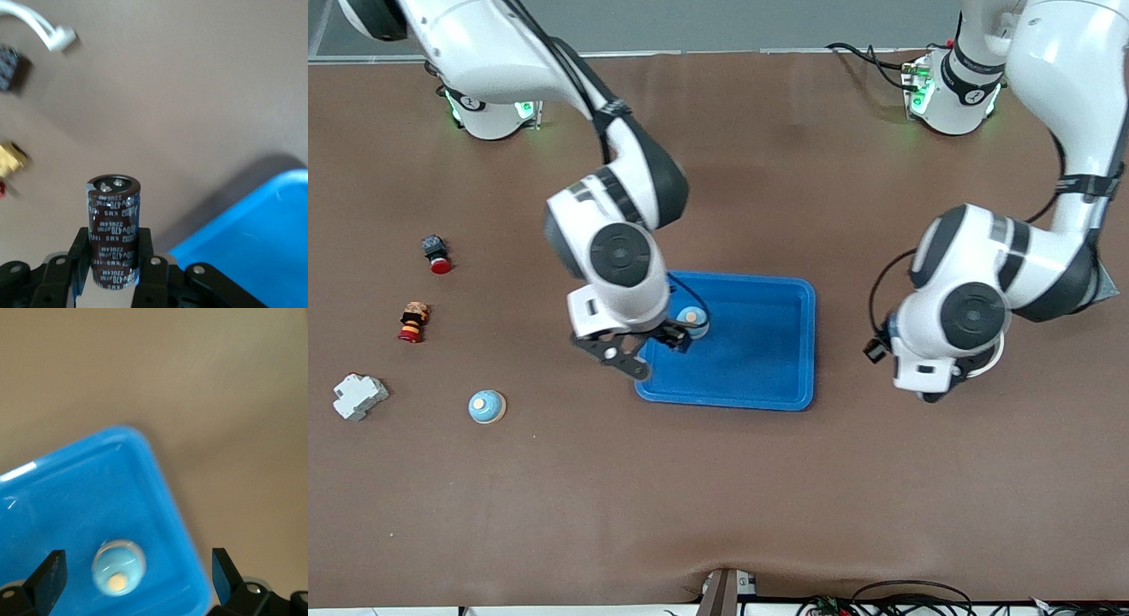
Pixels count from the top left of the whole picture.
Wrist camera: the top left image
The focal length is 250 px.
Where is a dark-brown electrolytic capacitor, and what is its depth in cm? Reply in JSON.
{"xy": [113, 224], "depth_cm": 12.8}
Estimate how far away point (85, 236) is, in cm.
14.7
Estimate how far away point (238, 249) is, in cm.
30.9
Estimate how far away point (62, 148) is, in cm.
32.0
